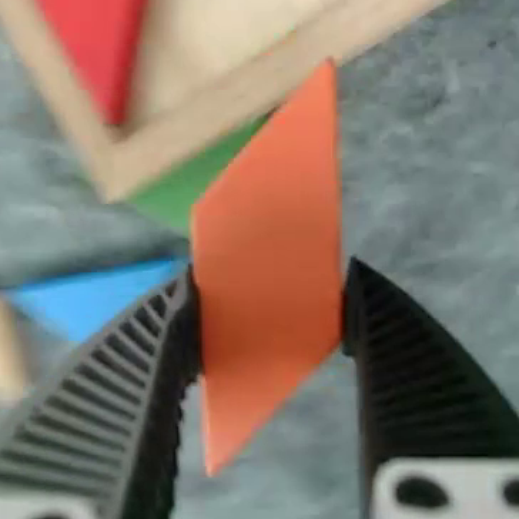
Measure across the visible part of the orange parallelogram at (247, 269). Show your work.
True size ≈ 2.7 cm
Endpoints: (194, 271), (340, 267)
Size in the image = √((340 - 194)² + (271 - 267)²) = 146 px
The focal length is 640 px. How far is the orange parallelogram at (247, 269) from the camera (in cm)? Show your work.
Depth = focal length · true size / size in the image = 640 · 2.7 / 146 = 11.8 cm
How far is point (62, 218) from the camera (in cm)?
17.7
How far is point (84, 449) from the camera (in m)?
0.082
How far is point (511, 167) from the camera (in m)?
0.151
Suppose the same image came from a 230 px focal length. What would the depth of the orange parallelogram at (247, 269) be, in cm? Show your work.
Depth = focal length · true size / size in the image = 230 · 2.7 / 146 = 4.3 cm
